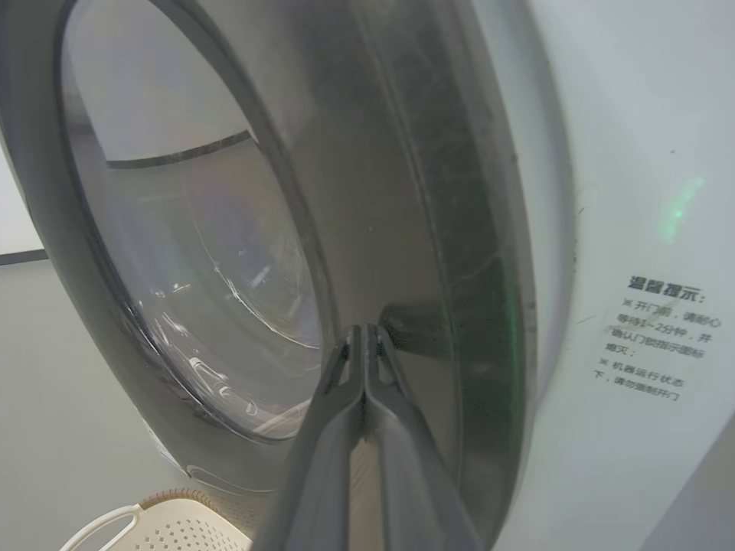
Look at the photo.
**Question:** Tell me the distance from the viewpoint to the surface at column 71, row 438. Use millimetres.
**Answer:** 631 mm

**Question:** From where this photo was taken, how far away is the surface at column 93, row 420? Use millimetres.
**Answer:** 667 mm

**Question:** How far from the camera would you say the surface at column 21, row 223 is? Use millimetres.
**Answer:** 1228 mm

**Question:** Camera-to-surface at column 106, row 472 range? Use millimetres.
**Answer:** 576 mm

**Question:** please estimate depth for the surface at column 41, row 309
Use millimetres.
**Answer:** 999 mm

